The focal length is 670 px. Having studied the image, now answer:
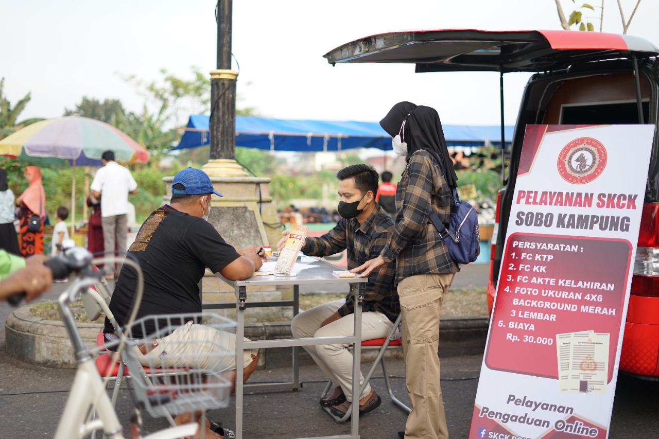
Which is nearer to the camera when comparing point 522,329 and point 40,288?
point 40,288

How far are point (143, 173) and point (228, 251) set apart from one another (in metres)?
20.8

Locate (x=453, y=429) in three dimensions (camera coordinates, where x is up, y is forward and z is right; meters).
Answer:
(-1.30, 4.11, 0.76)

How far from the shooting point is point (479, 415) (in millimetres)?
3633

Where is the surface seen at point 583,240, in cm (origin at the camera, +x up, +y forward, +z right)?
(-12, 367, 139)

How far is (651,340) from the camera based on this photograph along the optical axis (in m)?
3.59

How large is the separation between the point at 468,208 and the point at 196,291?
1.57 m

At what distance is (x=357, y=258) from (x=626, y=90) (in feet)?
6.84

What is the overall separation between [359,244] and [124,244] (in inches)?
252

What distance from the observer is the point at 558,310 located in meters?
3.65

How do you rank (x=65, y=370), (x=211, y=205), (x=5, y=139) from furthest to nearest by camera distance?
(x=5, y=139)
(x=211, y=205)
(x=65, y=370)

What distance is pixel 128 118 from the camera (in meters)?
33.6

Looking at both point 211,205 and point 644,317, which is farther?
point 211,205

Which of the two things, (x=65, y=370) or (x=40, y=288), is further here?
(x=65, y=370)

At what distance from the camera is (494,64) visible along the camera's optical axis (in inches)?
190

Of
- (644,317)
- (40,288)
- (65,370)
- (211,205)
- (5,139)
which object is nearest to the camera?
(40,288)

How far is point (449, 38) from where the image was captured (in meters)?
3.50

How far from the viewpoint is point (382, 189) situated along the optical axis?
38.2 ft

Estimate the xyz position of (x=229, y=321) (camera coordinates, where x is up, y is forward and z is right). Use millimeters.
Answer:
(-329, 2158, -323)

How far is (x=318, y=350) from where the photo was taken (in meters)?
4.09

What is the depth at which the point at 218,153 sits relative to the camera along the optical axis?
6512 millimetres

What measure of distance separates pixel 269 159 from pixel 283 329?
3598 centimetres

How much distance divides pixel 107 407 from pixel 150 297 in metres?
1.43
